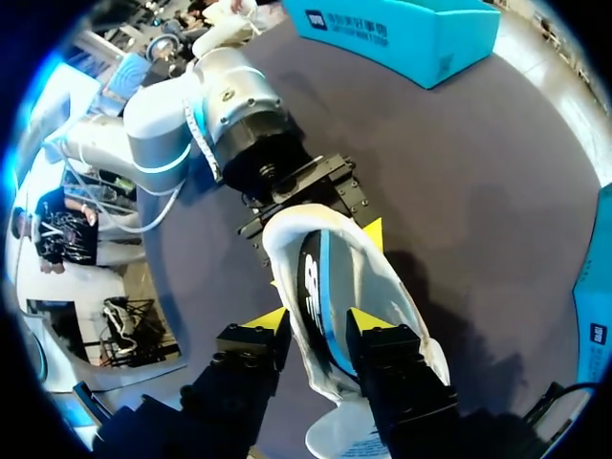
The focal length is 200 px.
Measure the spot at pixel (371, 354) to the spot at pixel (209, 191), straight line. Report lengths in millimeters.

334 mm

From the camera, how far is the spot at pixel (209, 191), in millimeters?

302 mm

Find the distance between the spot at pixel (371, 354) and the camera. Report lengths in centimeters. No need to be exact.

7 cm

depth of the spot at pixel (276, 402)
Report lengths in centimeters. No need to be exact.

22 cm

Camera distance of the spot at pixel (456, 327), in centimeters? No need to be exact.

17 cm

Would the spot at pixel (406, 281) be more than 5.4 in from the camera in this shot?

Yes

